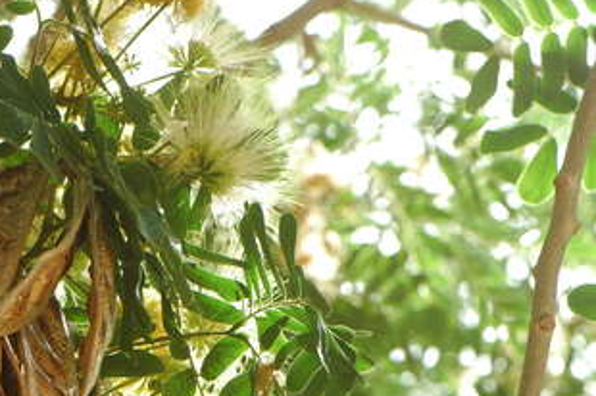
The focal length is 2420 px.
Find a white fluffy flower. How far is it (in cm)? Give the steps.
Pixel: (225, 139)
Edge pixels: (183, 91), (281, 202)
Size in the image = sqrt((281 - 183)^2 + (202 - 91)^2) = 148 px
Physical size: about 7.1 cm
Distance = focal length * physical size / size in the image = 2420 * 7.1 / 148 = 116.1 cm
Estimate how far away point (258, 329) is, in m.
1.206
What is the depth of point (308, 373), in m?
1.185
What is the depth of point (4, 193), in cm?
106.5
